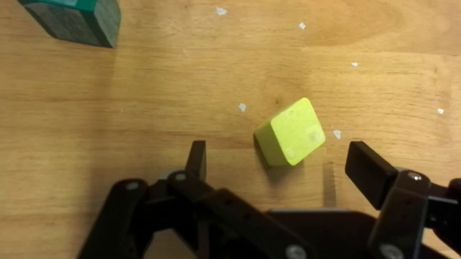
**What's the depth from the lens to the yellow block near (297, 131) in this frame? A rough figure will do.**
I'd estimate 15 centimetres.

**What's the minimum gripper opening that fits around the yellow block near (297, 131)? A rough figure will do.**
Around 4 centimetres, I'd say.

